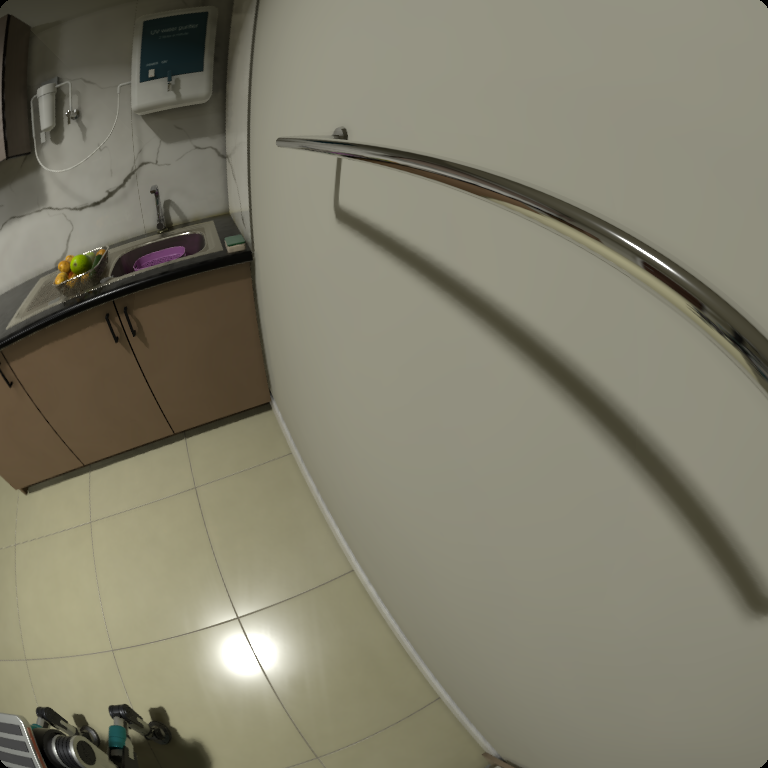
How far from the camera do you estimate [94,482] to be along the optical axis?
1.097m

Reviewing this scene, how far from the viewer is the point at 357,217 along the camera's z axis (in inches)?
13.68

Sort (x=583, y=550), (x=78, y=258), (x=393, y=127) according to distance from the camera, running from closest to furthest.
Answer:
(x=583, y=550) → (x=393, y=127) → (x=78, y=258)

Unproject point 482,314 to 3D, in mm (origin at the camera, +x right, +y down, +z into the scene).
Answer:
(75, -53, 236)

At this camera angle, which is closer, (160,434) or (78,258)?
(78,258)

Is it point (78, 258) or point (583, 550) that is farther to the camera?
point (78, 258)

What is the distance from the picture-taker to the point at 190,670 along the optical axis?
0.675 meters

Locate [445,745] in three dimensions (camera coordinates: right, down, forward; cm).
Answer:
(21.0, 123.4, 58.9)

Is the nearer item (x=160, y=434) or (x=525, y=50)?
(x=525, y=50)

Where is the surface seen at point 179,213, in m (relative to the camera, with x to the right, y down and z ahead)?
(-0.978, -0.816, 1.185)

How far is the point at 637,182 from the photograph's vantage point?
104 millimetres

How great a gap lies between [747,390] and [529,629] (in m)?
0.346

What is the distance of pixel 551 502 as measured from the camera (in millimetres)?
222

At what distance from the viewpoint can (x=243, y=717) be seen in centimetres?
59.5

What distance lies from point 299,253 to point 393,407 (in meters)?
0.359

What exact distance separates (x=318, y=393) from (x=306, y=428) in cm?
30.4

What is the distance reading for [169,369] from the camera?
1.095m

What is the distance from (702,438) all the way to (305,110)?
0.602m

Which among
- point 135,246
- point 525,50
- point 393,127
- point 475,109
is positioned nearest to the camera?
point 525,50

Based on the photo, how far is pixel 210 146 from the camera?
1.051m

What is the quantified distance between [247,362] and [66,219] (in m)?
1.193

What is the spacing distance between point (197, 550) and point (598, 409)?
4.542 ft

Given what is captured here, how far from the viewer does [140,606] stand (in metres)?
0.789
